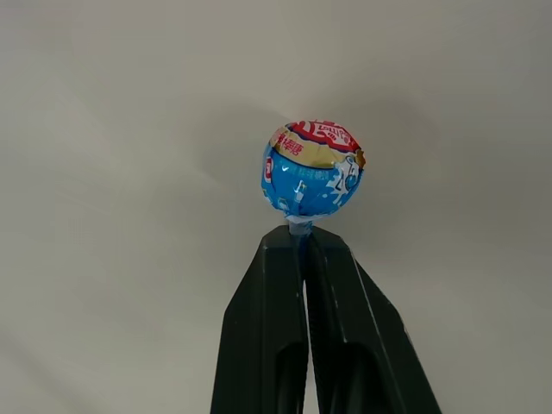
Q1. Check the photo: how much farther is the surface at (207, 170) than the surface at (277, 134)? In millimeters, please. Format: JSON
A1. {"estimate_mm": 32}

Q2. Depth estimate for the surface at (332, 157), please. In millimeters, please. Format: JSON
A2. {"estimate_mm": 81}

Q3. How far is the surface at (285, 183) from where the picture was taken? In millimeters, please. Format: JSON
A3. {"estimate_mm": 82}

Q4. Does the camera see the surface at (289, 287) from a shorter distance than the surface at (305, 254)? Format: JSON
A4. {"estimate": true}

